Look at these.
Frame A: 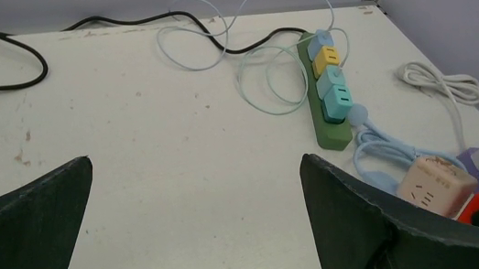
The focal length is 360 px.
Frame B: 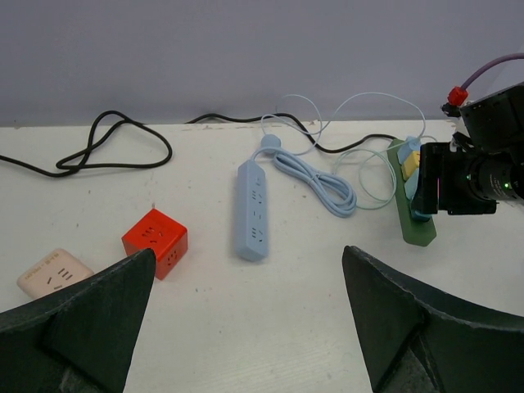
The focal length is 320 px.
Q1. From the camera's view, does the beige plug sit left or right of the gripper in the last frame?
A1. left

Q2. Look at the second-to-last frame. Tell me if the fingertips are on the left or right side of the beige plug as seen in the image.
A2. left

